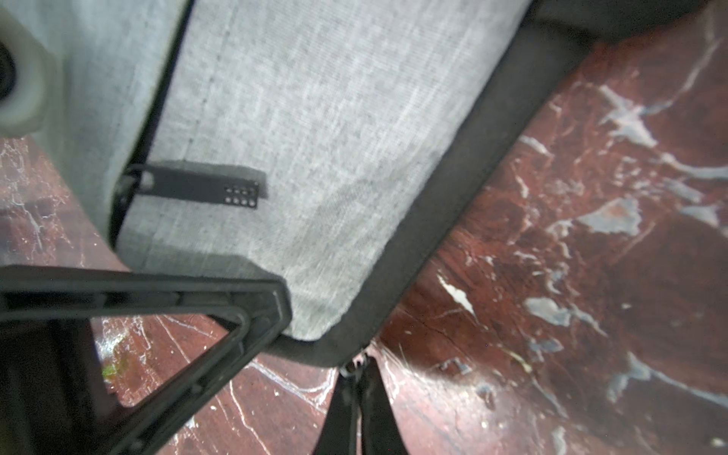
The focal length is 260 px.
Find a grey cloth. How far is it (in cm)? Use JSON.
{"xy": [327, 93], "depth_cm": 7.4}
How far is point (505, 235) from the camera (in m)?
0.085
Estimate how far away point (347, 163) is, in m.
0.077
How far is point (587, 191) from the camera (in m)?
0.075
